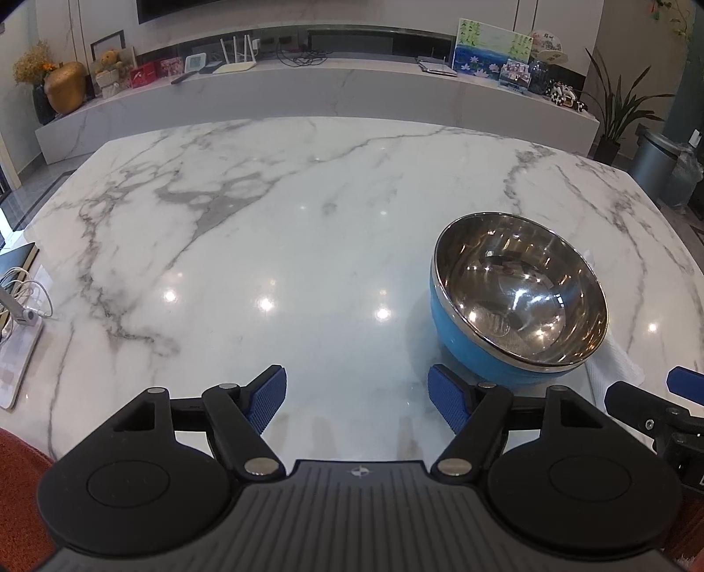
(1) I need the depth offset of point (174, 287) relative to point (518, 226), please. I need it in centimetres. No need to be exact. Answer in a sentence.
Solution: The additional distance from the camera to point (174, 287), beyond point (518, 226), is 3cm.
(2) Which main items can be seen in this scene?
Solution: The scene contains a marble-patterned table, a blue bowl with a metallic interior, a white cloth, black gripper parts, potted plants and a golden vase.
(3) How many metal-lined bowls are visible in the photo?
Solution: One bowl.
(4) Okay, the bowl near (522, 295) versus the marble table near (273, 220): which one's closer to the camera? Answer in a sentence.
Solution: Between the bowl near (522, 295) and the marble table near (273, 220), the one more in the foreground is the bowl.
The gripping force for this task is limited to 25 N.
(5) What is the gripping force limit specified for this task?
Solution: The specified gripping force limit is 25 N.
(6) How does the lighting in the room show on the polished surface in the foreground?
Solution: The overhead lights appear as small, bright reflections on the polished surface.
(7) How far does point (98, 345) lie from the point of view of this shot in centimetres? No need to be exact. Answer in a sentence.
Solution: Seen from the camera, point (98, 345) lies at a depth of 22cm.
